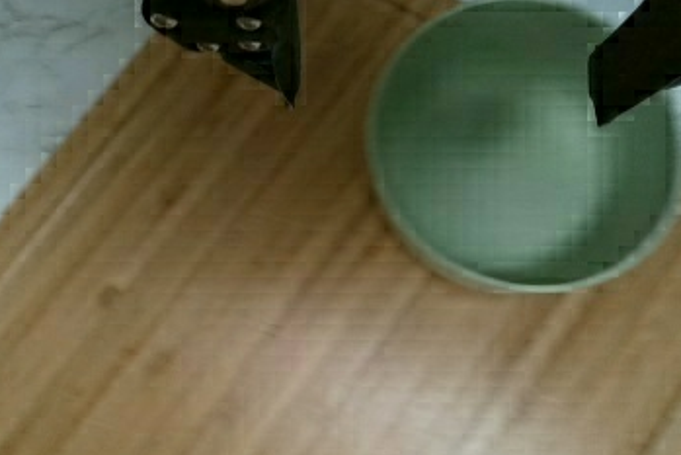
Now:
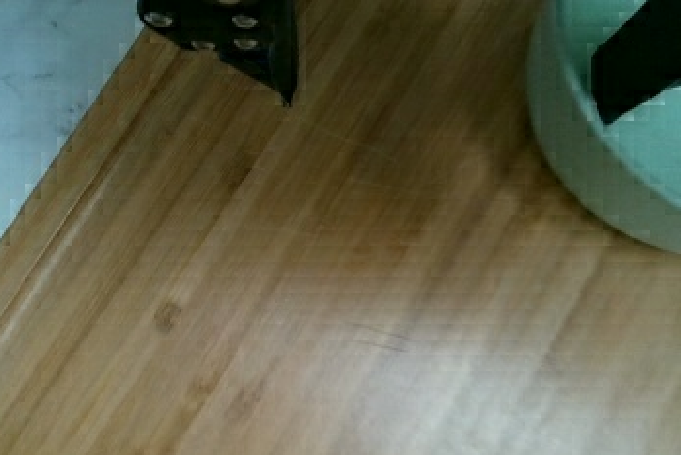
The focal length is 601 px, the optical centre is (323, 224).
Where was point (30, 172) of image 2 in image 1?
[18, 178]
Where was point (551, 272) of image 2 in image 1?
[387, 289]
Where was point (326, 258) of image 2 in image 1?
[230, 265]
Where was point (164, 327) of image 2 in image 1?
[106, 304]
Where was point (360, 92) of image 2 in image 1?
[268, 145]
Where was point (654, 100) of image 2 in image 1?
[472, 174]
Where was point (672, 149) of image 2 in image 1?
[480, 210]
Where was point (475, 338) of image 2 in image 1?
[330, 332]
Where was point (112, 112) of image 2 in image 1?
[84, 141]
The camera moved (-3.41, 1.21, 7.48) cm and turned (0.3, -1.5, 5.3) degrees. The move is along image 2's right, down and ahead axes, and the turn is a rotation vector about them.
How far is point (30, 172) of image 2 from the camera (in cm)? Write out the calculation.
Match in image 1: (18, 178)
Lens distortion: small
Without the rotation = (18, 178) rotated by (-0.3, 1.5, -5.3) degrees = (35, 209)
Disparity in y = 209 - 172 = 37 px
Pixels from centre = 209 - 224 = -15 px
Depth = (focal length * move down - pixels from centre * move ahead) / disparity = (601 * 1.21 - (-15) * 7.48) / 37 = (727.21 - (-112.2)) / 37 = 839.41 / 37 = 22.7 cm
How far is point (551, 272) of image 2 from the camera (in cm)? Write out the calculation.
Match in image 1: (387, 289)
Lens distortion: small
Without the rotation = (387, 289) rotated by (-0.3, 1.5, -5.3) degrees = (409, 285)
Disparity in x = 409 - 551 = -142 px
Pixels from centre = 409 - 323 = 86 px
Depth = (focal length * move right - pixels from centre * move ahead) / disparity = (601 * (-3.41) - 86 * 7.48) / (-142) = (-2049.41 - 643.28) / (-142) = -2692.69 / (-142) = 19.0 cm
